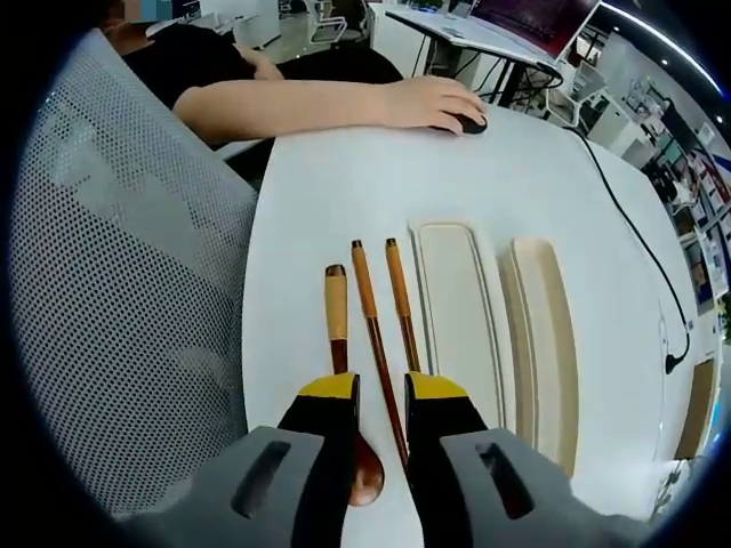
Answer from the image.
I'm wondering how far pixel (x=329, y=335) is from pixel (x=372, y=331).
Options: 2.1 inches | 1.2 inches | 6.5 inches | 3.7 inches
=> 1.2 inches
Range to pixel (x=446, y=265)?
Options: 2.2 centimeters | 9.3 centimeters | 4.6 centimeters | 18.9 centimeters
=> 18.9 centimeters
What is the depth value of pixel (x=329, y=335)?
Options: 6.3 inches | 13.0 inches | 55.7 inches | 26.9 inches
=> 6.3 inches
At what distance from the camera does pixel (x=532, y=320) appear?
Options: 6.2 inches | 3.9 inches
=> 6.2 inches
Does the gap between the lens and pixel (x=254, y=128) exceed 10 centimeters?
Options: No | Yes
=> Yes
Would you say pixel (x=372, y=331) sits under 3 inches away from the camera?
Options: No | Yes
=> No
